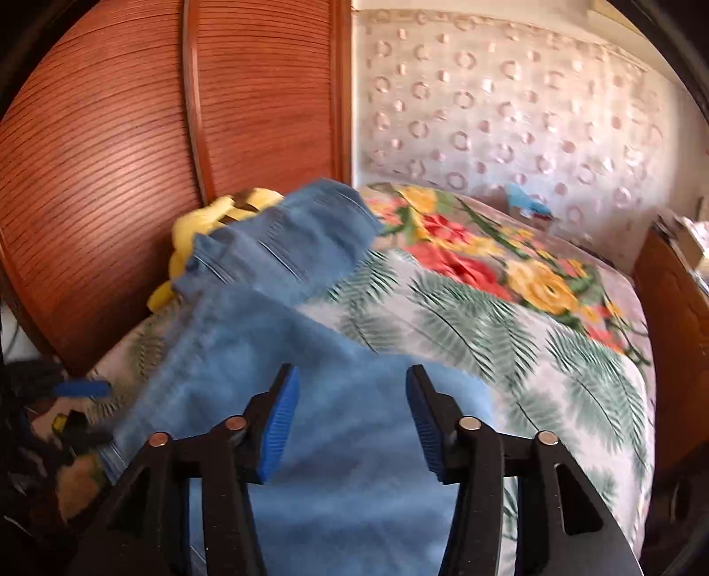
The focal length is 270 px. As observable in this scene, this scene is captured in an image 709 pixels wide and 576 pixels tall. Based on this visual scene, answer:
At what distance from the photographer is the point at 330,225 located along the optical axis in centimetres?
41.7

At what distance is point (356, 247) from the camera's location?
41.2cm

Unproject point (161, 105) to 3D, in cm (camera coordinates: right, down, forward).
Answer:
(-47.8, -50.4, 43.2)

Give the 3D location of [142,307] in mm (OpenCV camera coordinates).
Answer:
(-589, 2, 624)

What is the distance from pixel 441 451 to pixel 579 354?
426mm

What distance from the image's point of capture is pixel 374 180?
2.113 metres

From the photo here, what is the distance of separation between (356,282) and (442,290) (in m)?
0.142

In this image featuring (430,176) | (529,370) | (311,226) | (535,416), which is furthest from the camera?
(430,176)

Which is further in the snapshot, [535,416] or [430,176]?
[430,176]

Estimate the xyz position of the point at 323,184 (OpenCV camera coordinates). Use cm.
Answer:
(-4.8, -20.7, 43.9)

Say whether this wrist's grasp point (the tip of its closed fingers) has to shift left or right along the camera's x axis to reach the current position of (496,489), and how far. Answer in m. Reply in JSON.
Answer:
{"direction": "right", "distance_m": 0.032}

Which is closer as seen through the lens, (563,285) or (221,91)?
(221,91)

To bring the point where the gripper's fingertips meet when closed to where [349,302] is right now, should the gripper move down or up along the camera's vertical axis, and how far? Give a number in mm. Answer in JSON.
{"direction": "up", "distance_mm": 42}

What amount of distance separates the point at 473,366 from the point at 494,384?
37 mm

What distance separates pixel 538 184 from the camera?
1.397 meters

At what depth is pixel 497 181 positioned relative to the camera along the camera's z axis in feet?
5.118

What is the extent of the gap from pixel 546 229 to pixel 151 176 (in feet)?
6.237

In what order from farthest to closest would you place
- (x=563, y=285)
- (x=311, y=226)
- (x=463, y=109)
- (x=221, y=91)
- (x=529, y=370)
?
1. (x=463, y=109)
2. (x=563, y=285)
3. (x=221, y=91)
4. (x=311, y=226)
5. (x=529, y=370)

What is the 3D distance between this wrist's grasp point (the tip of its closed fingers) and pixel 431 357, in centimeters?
23.8

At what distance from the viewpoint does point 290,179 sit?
3.153ft

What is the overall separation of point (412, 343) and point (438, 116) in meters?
1.833

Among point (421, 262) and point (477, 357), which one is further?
point (421, 262)

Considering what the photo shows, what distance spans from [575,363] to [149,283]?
37.96 inches

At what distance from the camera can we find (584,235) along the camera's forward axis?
1.341 metres

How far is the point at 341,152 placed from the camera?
3.779 feet

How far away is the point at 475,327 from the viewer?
37.6 cm

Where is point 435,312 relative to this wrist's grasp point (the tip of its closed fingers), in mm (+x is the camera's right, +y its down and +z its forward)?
(123, -27, 269)
